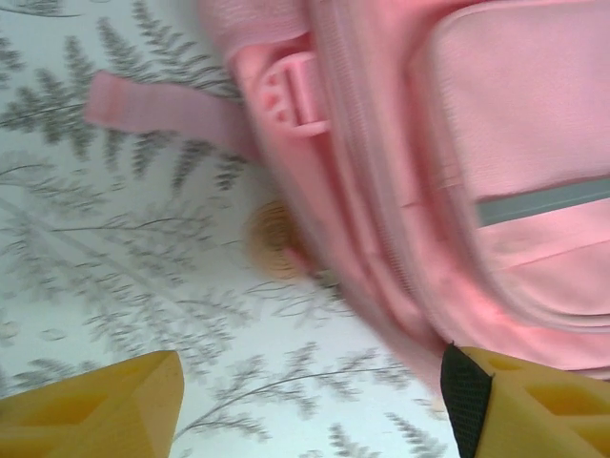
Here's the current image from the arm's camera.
* **the strap at (152, 105) to the spot at (187, 36) straight line:** 4.2 cm
* **the strap at (152, 105) depth:** 18.0 cm
* **straight-line distance the spot at (185, 17) to the spot at (521, 17):** 16.2 cm
* **nearer the camera, the spot at (187, 36) or the spot at (4, 226):** the spot at (4, 226)
